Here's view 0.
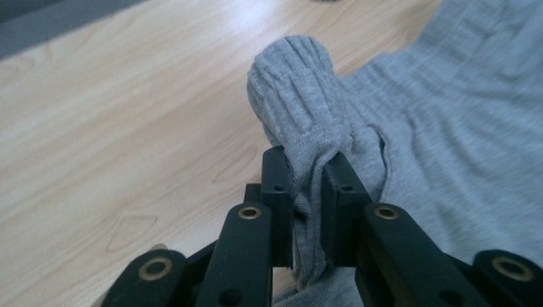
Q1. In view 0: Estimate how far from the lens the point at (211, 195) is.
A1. around 16.9 cm

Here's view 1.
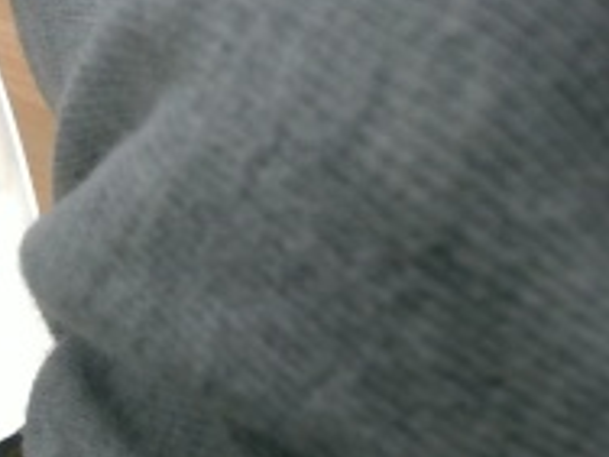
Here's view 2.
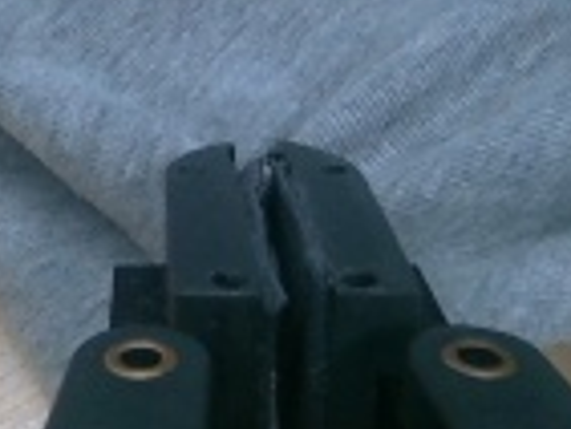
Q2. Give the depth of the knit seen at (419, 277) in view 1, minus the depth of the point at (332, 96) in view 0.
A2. -8.4 cm

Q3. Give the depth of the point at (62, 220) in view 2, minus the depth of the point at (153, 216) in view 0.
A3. -5.4 cm

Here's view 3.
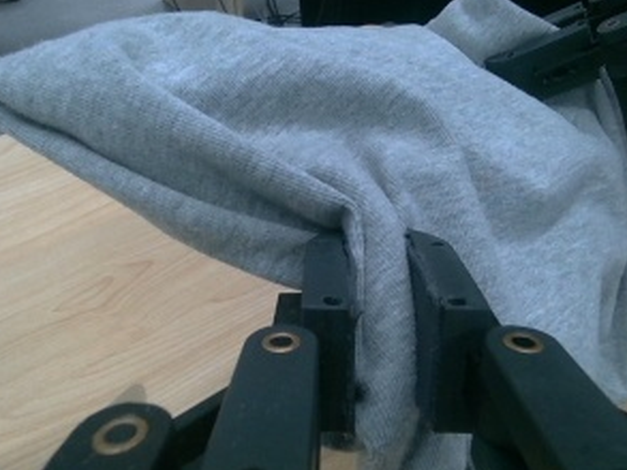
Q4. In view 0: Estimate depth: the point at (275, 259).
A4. around 8.1 cm

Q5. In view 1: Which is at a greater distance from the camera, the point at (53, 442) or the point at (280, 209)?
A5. the point at (53, 442)

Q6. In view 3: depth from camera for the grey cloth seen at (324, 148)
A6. around 11.9 cm

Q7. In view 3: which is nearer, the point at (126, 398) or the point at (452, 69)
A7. the point at (452, 69)

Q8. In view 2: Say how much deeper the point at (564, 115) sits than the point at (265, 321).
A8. around 3.2 cm

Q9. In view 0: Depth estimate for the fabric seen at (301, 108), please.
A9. around 12.7 cm

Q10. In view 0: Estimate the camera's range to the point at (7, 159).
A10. around 17.8 cm

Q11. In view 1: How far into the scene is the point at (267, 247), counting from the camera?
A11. around 5.4 cm

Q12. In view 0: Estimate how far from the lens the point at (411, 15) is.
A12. around 24.9 cm

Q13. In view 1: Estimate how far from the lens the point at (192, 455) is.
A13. around 6.2 cm

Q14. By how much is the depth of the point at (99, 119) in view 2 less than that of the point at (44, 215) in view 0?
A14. 5.6 cm

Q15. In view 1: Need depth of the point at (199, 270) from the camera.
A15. around 5.6 cm

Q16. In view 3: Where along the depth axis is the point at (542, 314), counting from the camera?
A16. around 12.7 cm

